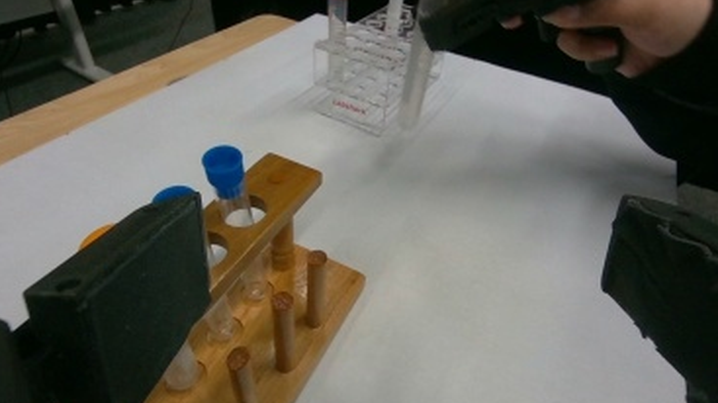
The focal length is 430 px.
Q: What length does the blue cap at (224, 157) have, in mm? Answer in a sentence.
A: Based on the photo, the length of the blue cap at (224, 157) is estimated at 20 mm.
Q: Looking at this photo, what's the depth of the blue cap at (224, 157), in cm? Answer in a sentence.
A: In camera coordinates, the blue cap at (224, 157) has a depth of 17.7 cm.
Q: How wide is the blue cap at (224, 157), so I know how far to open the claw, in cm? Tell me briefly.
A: For the blue cap at (224, 157), the width is 1.4 cm.
